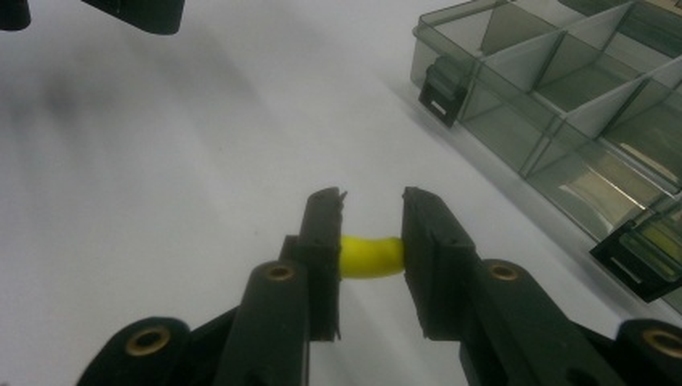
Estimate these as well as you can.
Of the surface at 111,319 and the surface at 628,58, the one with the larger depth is the surface at 628,58.
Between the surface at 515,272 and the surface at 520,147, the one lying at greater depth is the surface at 520,147.
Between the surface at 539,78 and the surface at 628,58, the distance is 6.9cm.
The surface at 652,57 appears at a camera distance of 21.3cm.
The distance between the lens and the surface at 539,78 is 21.0cm.
